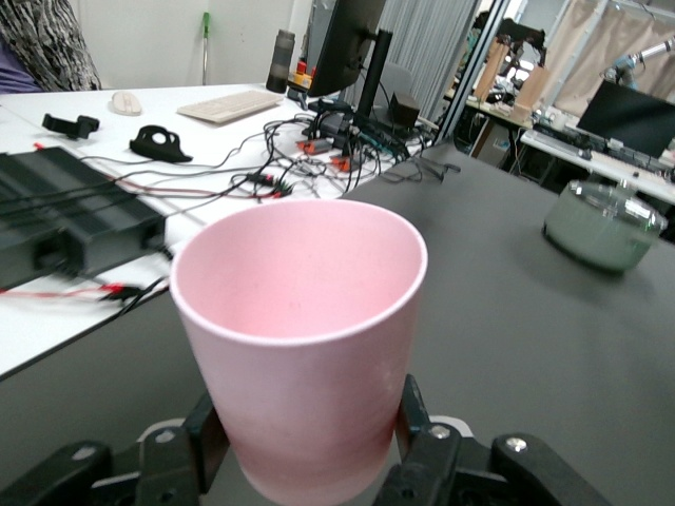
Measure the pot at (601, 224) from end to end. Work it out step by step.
Real size ≈ 22.0 cm
Endpoints: (582, 260), (627, 187)
Size in pixels = √((627 − 582)² + (260 − 187)²) = 86 px
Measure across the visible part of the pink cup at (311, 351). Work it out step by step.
Real size ≈ 5.9 cm
Endpoints: (186, 327), (405, 369)
Size in pixels = √((405 − 186)² + (369 − 327)²) = 223 px
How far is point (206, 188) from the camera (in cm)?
78.5
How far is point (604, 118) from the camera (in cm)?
250.1
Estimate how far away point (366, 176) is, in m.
1.067
